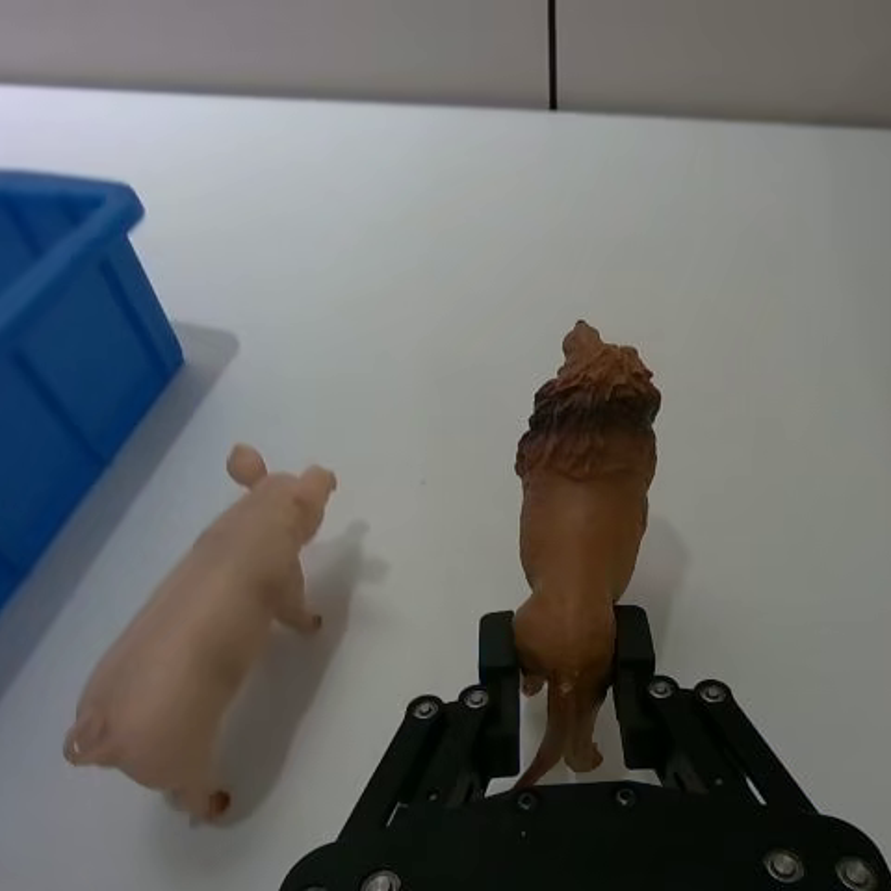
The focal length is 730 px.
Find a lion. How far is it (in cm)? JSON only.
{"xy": [583, 503], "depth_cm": 16.2}
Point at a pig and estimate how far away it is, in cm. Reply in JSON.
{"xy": [205, 624], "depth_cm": 16.3}
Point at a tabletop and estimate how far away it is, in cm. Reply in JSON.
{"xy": [880, 372], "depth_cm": 29.2}
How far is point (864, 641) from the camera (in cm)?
21.1
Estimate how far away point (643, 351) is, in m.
0.300
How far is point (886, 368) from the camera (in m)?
0.293
